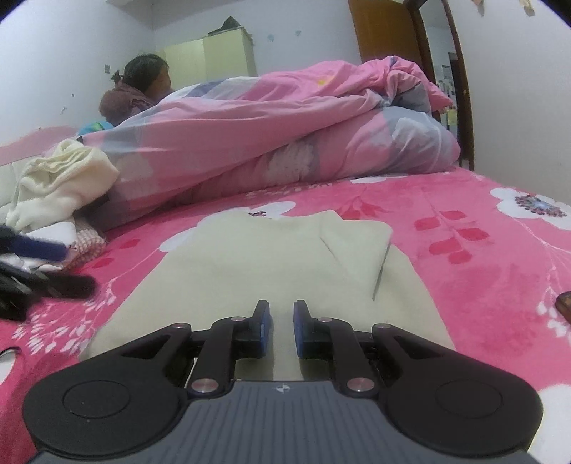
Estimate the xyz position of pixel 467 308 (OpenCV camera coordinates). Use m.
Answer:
(0.153, 0.052, 0.179)

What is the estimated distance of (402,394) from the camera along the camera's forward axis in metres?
0.051

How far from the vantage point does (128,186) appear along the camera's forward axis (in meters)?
0.566

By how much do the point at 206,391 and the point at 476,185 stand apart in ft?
2.192

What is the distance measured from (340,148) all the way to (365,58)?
1804mm

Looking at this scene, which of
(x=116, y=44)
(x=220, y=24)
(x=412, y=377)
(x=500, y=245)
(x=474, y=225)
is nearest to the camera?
(x=412, y=377)

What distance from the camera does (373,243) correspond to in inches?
7.90

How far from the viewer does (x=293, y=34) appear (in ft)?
6.541

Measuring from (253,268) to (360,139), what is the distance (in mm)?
570

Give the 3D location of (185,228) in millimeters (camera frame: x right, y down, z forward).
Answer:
(-202, -35, 532)

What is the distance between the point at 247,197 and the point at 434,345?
61.9 cm

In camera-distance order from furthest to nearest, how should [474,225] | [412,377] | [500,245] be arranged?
[474,225] → [500,245] → [412,377]

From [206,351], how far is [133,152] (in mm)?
612

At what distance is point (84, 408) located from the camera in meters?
0.039

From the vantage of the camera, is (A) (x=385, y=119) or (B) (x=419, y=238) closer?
(B) (x=419, y=238)

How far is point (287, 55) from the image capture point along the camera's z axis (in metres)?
2.095

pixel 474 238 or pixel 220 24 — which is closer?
pixel 474 238

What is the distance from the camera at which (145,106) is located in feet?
2.865

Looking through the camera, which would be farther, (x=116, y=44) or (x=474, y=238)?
(x=116, y=44)

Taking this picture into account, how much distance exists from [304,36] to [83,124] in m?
2.085

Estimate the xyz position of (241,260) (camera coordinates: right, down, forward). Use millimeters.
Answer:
(-31, 11, 202)

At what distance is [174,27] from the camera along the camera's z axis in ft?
6.463

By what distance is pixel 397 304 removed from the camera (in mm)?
138
